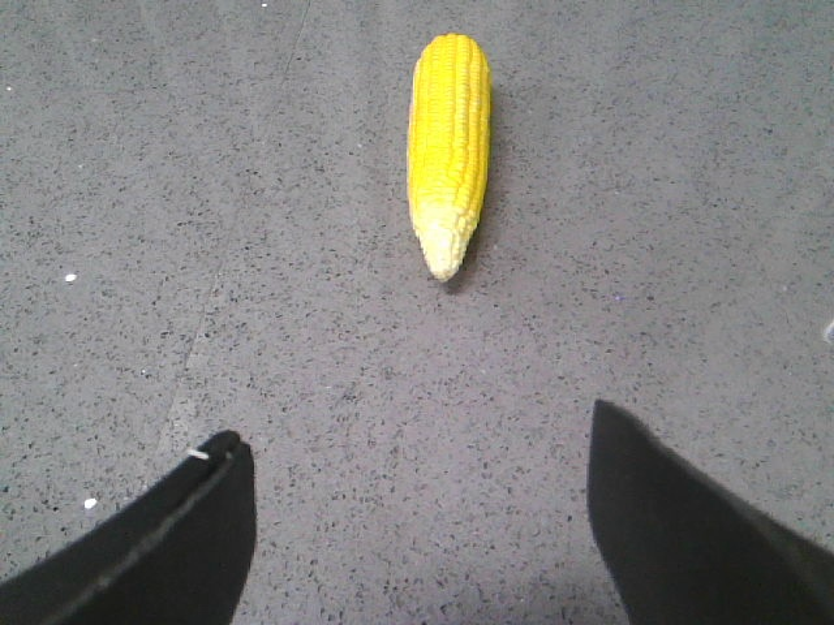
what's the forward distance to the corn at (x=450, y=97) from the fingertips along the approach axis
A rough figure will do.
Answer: It's 29 cm.
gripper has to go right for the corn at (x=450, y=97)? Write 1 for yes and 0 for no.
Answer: 1
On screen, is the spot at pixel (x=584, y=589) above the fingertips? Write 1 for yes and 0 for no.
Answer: 0.
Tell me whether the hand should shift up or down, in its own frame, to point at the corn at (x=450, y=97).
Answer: Move the gripper up.
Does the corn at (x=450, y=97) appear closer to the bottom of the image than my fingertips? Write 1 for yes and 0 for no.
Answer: 0.
